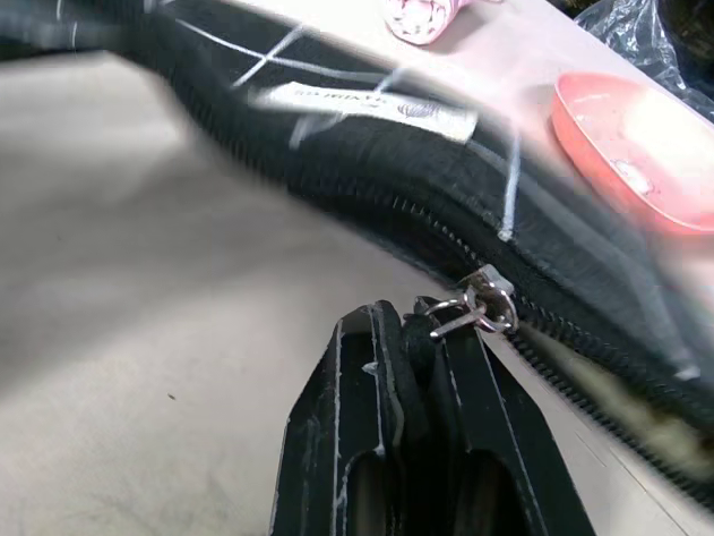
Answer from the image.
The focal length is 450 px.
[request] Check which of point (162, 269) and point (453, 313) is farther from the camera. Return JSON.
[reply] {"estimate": "point (162, 269)"}
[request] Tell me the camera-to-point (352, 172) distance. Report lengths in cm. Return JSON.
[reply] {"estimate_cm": 9.2}
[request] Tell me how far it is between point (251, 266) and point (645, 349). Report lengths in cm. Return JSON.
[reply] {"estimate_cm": 13.7}
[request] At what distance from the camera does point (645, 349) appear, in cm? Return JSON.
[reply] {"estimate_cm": 7.7}
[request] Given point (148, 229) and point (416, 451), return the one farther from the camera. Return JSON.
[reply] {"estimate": "point (148, 229)"}
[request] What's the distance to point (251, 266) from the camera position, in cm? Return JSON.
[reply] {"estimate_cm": 17.7}
